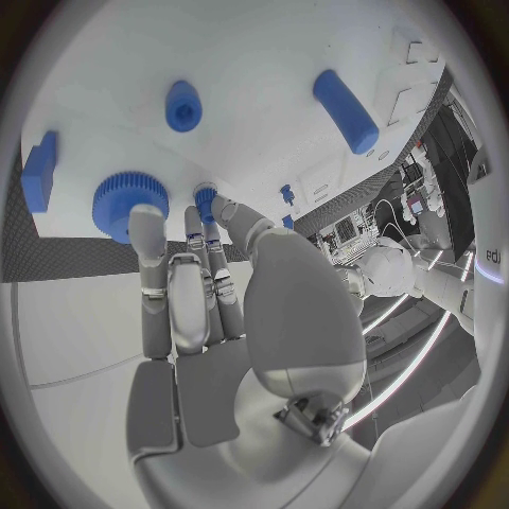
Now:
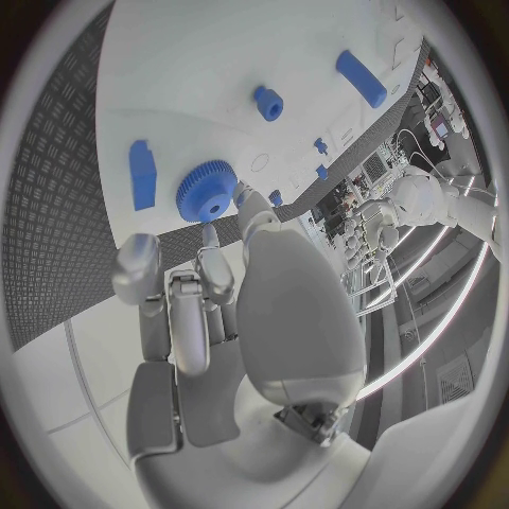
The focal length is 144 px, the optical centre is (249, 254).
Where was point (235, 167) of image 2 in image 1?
[168, 188]
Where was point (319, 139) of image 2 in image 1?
[287, 186]
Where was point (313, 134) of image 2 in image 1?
[279, 178]
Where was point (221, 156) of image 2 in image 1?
[146, 171]
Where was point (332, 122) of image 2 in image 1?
[304, 170]
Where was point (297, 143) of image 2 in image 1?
[256, 182]
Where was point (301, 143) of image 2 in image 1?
[264, 184]
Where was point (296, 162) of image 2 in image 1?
[255, 204]
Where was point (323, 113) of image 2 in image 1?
[294, 156]
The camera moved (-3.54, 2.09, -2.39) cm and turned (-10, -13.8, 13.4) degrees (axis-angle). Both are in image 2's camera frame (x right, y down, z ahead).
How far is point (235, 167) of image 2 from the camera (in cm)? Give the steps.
Match in image 1: (168, 188)
Lens distortion: too large to triangulate
Estimated depth ≈ 13.0 cm
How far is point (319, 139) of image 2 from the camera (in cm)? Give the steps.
Match in image 1: (287, 186)
Lens distortion: too large to triangulate
Estimated depth ≈ 16.2 cm
